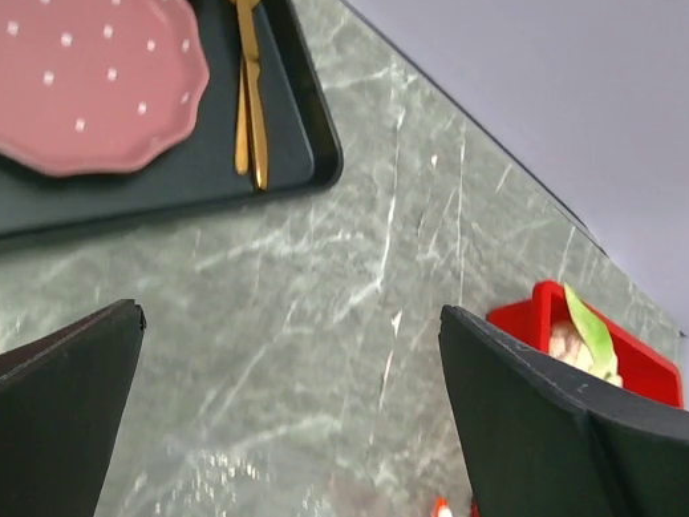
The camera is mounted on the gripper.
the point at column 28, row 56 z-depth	312 mm
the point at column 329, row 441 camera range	402 mm
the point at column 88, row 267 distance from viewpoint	317 mm
